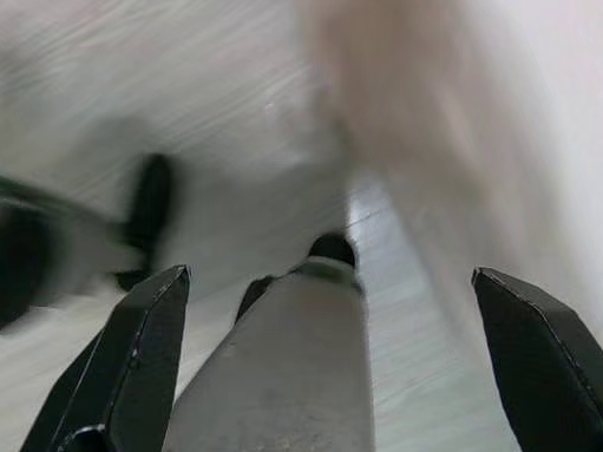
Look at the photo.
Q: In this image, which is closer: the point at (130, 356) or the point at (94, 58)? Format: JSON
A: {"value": "point at (130, 356)"}
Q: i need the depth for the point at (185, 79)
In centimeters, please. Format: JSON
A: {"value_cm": 63.9}
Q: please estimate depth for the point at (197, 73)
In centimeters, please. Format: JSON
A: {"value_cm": 63.9}
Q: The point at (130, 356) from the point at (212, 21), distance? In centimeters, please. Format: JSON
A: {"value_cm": 63.5}
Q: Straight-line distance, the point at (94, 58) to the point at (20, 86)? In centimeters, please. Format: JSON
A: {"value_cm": 11.2}
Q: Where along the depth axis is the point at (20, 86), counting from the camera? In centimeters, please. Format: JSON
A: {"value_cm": 64.4}
